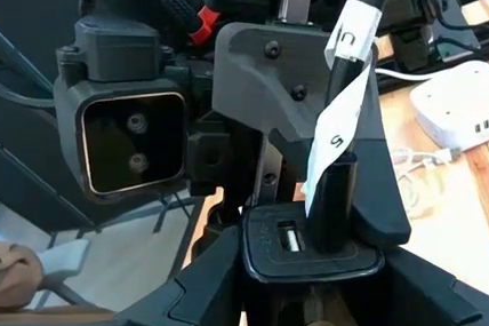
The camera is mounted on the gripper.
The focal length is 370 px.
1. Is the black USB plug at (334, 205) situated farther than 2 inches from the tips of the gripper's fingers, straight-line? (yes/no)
No
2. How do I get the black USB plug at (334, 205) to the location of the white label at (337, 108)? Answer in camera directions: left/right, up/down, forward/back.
Right 0 inches, up 1 inch, forward 0 inches
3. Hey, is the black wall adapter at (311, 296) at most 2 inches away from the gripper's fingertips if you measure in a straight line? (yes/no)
Yes
